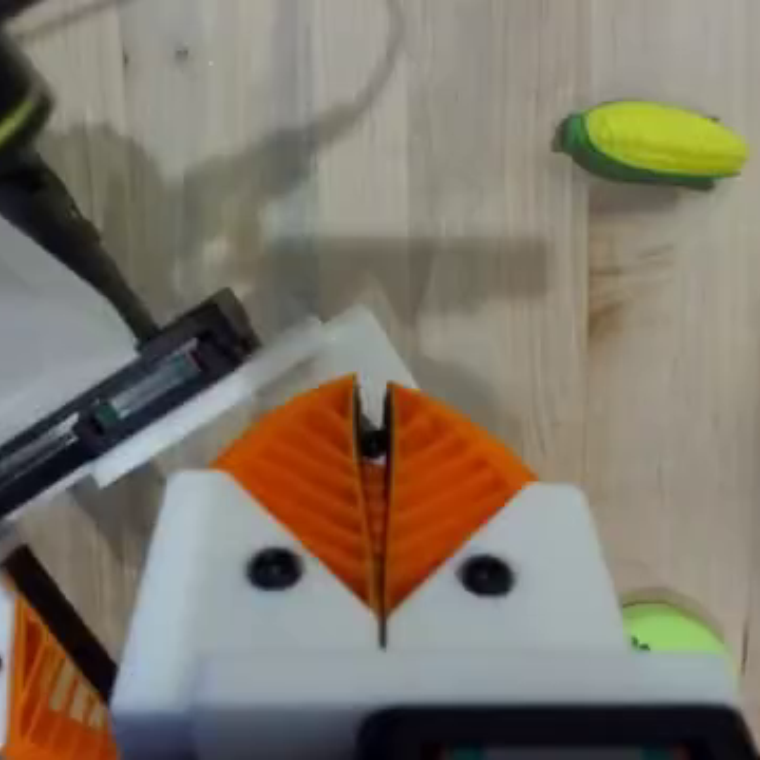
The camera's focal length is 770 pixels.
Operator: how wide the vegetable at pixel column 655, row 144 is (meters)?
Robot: 0.04 meters.
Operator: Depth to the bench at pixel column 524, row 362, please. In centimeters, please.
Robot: 40 centimeters.
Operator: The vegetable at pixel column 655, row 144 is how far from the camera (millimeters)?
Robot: 362 millimeters.
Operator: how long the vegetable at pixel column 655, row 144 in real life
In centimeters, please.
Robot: 9 centimeters.
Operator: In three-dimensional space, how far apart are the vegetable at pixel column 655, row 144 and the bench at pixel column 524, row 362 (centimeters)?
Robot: 12 centimeters.
